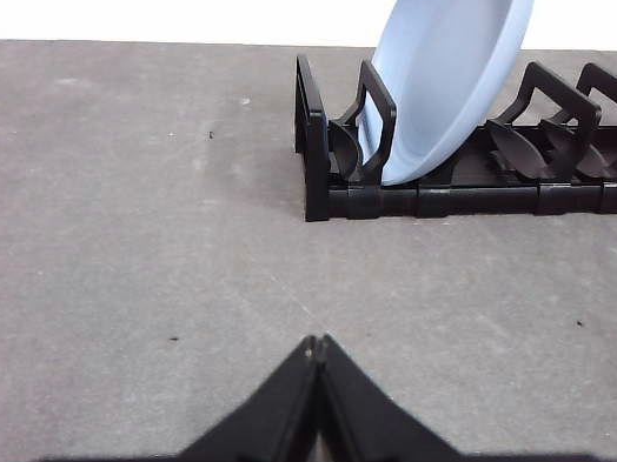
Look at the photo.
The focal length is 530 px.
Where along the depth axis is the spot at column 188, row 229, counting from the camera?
34.6 cm

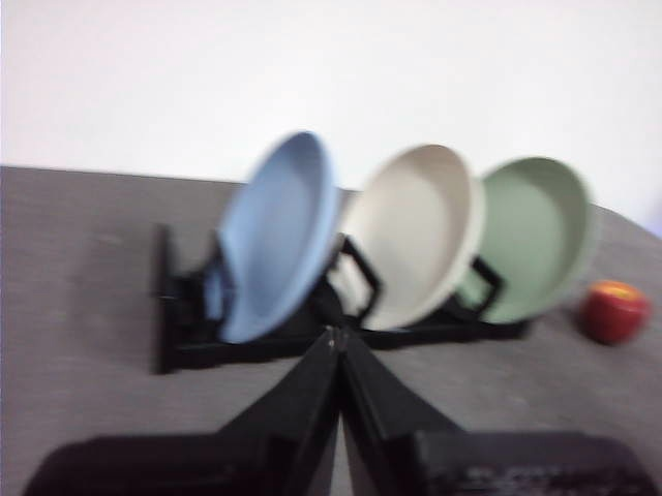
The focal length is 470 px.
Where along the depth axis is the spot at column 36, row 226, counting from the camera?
51.6 cm

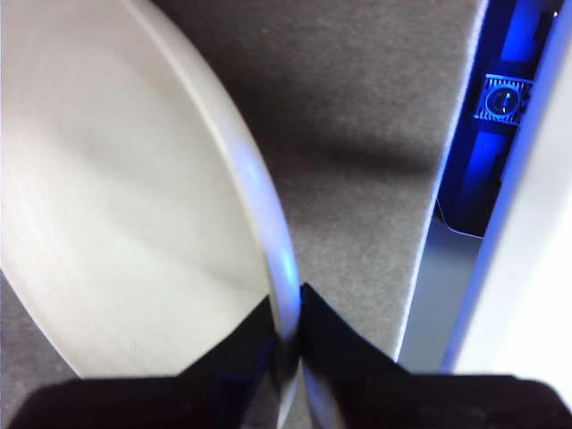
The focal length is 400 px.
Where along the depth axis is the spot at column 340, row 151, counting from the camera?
16.9 cm

